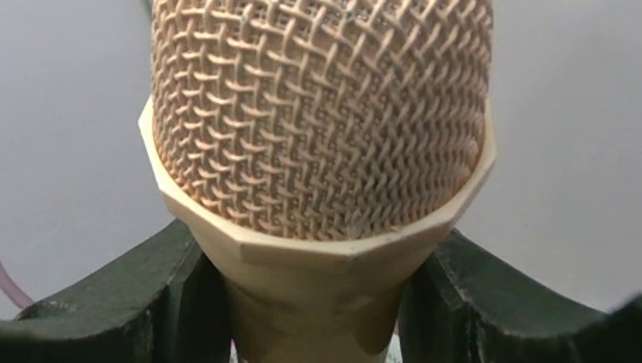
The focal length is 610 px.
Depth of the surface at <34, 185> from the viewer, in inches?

~32.6 in.

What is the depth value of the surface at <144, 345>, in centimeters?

~6.9 cm.

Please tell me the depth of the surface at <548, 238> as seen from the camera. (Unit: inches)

~29.8 in.

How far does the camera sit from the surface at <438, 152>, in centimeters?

~7.4 cm.

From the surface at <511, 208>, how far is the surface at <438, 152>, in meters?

~0.730 m.

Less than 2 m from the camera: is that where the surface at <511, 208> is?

Yes.

